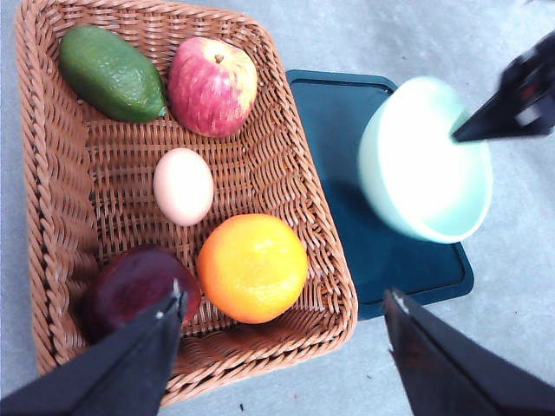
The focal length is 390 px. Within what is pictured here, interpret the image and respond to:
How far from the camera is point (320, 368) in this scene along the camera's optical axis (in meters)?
0.322

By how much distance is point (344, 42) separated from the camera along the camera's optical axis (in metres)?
0.499

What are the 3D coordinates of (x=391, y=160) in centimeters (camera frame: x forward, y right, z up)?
(39.3, 10.2, 4.7)

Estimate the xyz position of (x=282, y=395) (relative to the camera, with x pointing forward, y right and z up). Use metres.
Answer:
(0.302, -0.005, -0.144)

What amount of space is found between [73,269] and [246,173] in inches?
6.36

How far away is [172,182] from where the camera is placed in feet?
0.933

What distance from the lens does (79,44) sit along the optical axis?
282 mm

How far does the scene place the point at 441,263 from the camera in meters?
0.412

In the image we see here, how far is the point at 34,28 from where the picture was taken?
27.2 centimetres

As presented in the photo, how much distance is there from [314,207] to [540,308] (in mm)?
318

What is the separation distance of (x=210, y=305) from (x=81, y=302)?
8.9cm

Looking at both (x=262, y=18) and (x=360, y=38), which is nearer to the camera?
(x=262, y=18)

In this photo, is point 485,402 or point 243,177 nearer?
point 485,402

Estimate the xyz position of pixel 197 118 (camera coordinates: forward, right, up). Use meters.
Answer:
(0.314, -0.073, 0.071)

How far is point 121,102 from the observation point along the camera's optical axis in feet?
0.972

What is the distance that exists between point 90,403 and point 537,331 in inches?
18.83

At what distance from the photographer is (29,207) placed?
0.227 metres

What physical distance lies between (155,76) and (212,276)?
0.537 feet

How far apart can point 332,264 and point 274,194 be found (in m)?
0.080

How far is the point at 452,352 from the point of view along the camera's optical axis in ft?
0.286

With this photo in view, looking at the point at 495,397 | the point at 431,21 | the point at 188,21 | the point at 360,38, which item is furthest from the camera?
the point at 431,21

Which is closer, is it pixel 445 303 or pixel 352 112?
pixel 445 303

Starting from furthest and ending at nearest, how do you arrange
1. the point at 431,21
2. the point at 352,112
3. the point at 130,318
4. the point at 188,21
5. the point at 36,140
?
the point at 431,21 > the point at 352,112 > the point at 188,21 > the point at 36,140 > the point at 130,318
